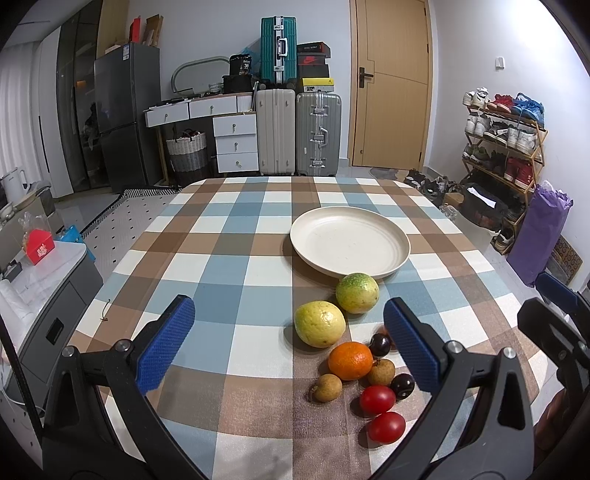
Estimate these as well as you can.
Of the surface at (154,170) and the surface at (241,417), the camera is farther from the surface at (154,170).
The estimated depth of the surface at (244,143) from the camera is 172.9cm.
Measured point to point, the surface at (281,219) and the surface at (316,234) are 9.0cm apart.
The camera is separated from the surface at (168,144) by 170.1cm.
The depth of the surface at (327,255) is 34.9cm.
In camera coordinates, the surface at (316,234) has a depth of 39.7cm.
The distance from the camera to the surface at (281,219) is 45.5cm.
